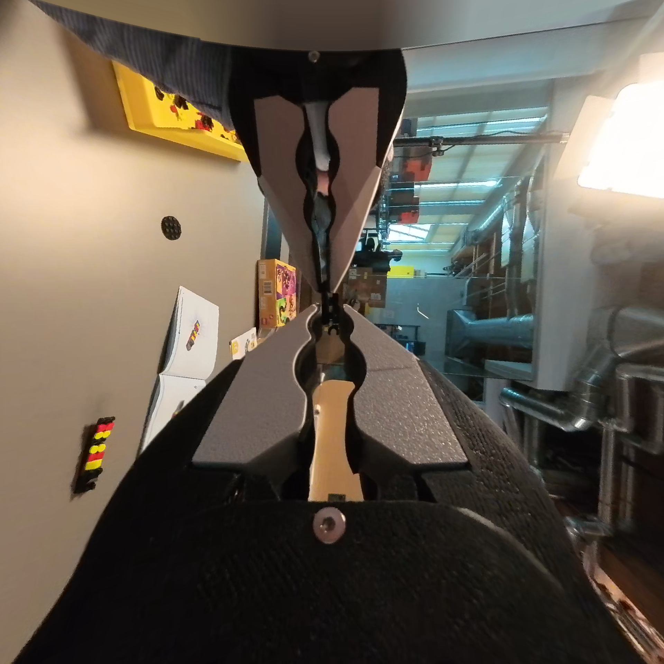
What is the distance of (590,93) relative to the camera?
8.288 feet

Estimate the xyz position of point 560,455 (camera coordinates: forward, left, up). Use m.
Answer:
(3.137, -2.576, -1.388)

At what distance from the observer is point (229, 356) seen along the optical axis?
0.562 meters

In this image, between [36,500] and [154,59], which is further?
[36,500]

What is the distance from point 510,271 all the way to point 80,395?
496.2 centimetres

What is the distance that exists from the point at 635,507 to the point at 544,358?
4.645 ft

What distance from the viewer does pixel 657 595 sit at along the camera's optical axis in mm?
1895

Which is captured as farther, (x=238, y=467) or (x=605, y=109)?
(x=605, y=109)

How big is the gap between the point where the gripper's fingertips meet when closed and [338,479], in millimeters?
585

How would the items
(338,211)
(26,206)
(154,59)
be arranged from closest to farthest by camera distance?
(338,211) → (154,59) → (26,206)

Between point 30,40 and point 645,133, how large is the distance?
1069 mm

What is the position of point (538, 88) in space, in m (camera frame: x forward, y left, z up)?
(2.789, -2.072, 2.439)

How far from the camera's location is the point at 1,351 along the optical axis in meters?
0.231

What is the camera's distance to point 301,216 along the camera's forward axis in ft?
0.444

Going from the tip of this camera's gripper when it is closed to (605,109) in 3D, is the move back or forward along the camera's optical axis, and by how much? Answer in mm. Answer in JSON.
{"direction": "forward", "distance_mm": 504}

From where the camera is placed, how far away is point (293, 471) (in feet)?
0.245

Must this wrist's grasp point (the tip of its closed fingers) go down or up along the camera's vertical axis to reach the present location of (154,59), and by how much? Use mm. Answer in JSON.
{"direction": "up", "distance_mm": 175}

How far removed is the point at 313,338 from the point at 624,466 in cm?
352.2

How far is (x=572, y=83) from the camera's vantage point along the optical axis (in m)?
2.580

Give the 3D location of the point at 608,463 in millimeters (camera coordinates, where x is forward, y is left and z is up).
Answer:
(2293, -2276, -1083)

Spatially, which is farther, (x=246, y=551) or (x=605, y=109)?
(x=605, y=109)

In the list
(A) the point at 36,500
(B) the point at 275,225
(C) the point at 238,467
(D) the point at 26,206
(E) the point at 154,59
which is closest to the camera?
(C) the point at 238,467

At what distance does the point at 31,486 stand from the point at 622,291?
3665 mm

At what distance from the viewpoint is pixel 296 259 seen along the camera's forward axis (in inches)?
5.57

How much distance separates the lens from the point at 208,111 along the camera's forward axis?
0.714ft

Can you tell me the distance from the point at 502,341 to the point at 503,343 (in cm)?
3.8

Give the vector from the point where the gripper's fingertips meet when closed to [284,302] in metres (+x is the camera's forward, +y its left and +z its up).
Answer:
(0.537, 0.118, 0.061)
